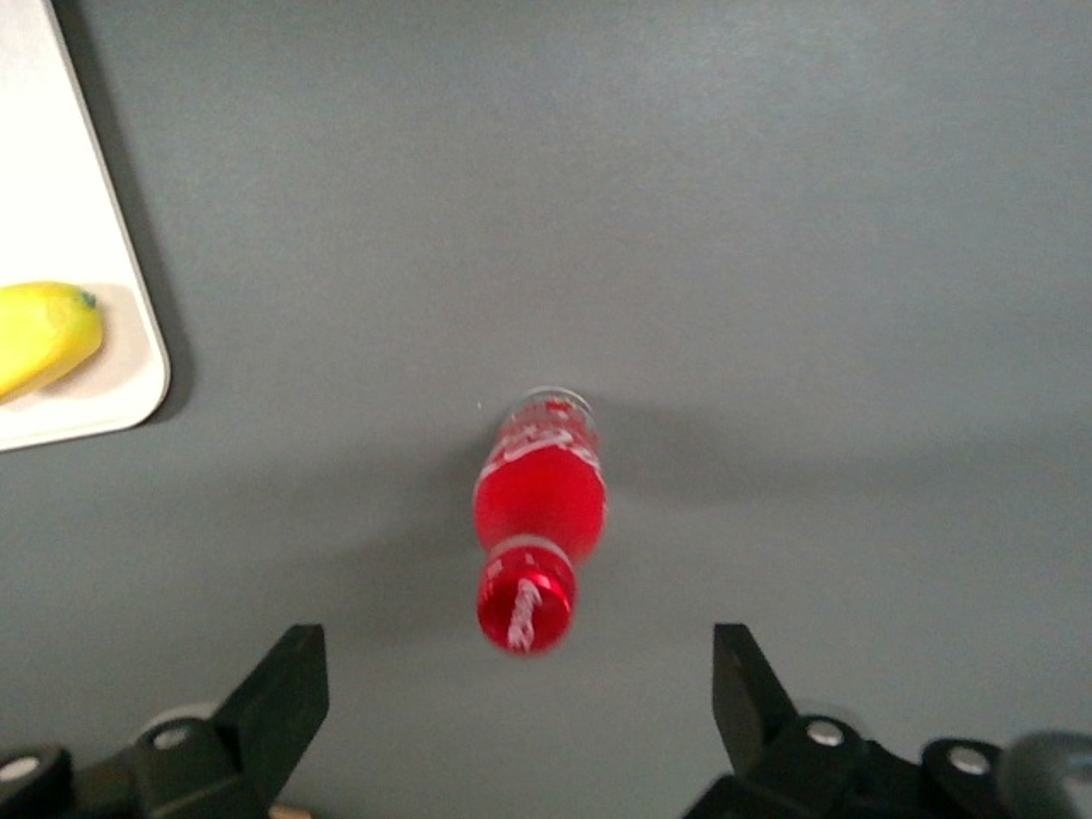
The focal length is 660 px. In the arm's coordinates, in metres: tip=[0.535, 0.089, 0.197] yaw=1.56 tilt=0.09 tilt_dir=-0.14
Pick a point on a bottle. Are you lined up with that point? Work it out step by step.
Bottle: at (540, 502)
Where the gripper would land: (514, 617)
Error right in the picture ≈ 0.005 m
Error up in the picture ≈ 0.012 m
Picture right, in the arm's axes = (cos(yaw), sin(yaw)) = (cos(1.56), sin(1.56)) = (0.011, 1.000)
Picture up, in the arm's axes = (-sin(yaw), cos(yaw)) = (-1.000, 0.011)
Move = error right × picture right + error up × picture up = 0.005 × (0.011, 1.000) + 0.012 × (-1.000, 0.011) = (-0.012, 0.005) m
Target = tip + move = (0.535, 0.089) + (-0.012, 0.005) = (0.523, 0.094) m
Distance to move = √((-0.012)² + 0.005²) = 0.013 m
Lined up (within 0.02 m)? 0.013 < 0.02, so yes
